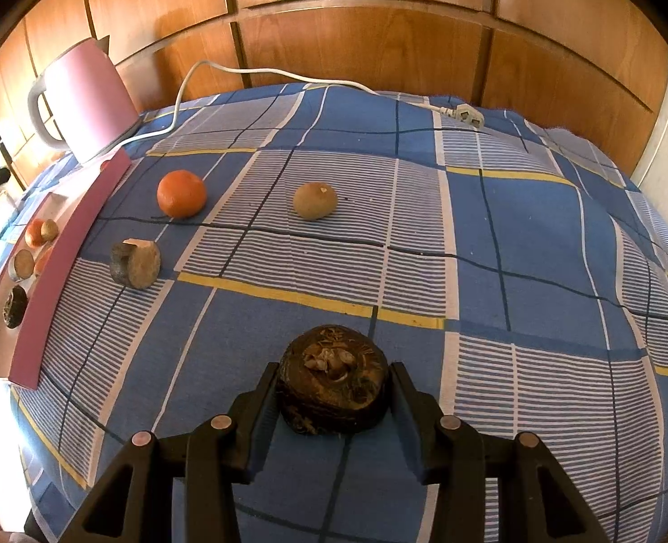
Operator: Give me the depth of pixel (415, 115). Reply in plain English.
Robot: From the viewpoint of this photo, pixel (415, 115) is 24 cm away.
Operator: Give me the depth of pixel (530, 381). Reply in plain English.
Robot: From the viewpoint of this photo, pixel (530, 381) is 11 cm away.
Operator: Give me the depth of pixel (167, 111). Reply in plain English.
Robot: From the viewpoint of this photo, pixel (167, 111) is 38 cm away.
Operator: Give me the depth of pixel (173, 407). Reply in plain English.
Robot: From the viewpoint of this photo, pixel (173, 407) is 11 cm away.
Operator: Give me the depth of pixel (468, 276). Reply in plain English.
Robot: From the viewpoint of this photo, pixel (468, 276) is 15 cm away.
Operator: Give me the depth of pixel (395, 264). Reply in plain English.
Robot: From the viewpoint of this photo, pixel (395, 264) is 16 cm away.
